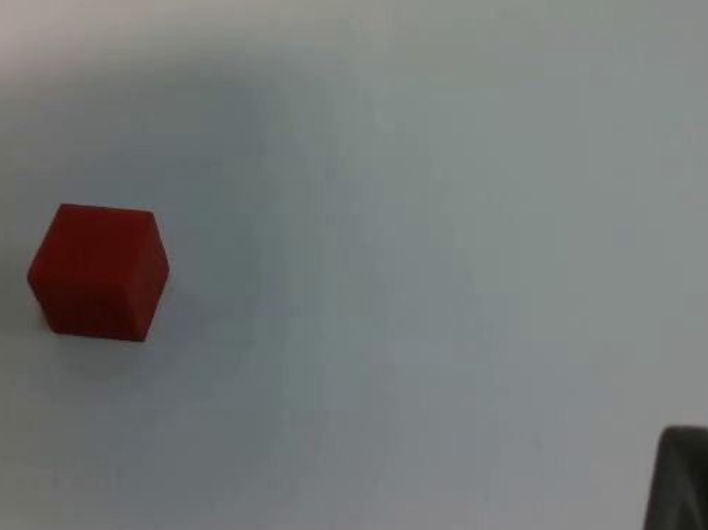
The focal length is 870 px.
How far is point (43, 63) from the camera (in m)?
0.609
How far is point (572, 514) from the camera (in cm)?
39.3
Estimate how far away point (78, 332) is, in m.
0.457
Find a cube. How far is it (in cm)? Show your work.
Location: (99, 270)
Edge pixels: (30, 265), (167, 278)
Apparent size = √((167 − 30)² + (278 − 265)²) = 138 px
Actual size ≈ 7.3 cm
Depth = focal length × actual size ÷ apparent size = 870 × 7.3 ÷ 138 = 46.0 cm
